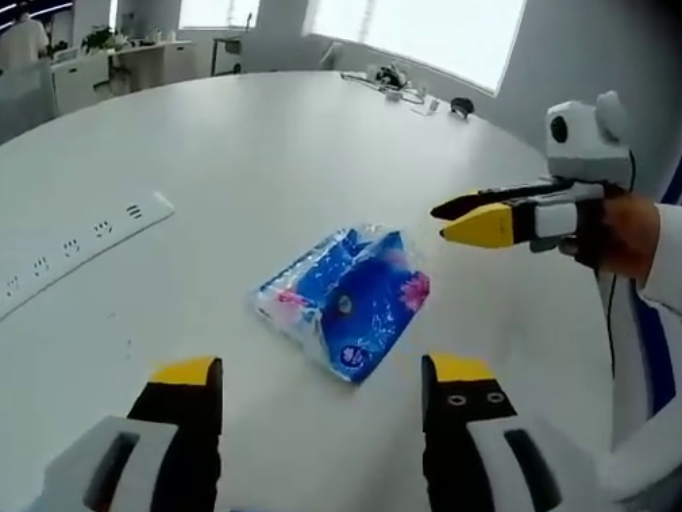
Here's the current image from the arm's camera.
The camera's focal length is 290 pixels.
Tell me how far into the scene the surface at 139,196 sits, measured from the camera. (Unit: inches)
10.4 inches
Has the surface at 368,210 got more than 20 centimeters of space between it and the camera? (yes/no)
yes
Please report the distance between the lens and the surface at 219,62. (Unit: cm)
239.9 centimeters
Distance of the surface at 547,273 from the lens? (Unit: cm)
35.1 centimeters
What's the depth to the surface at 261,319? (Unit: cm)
20.7 centimeters
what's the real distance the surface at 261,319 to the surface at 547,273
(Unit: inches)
15.9 inches
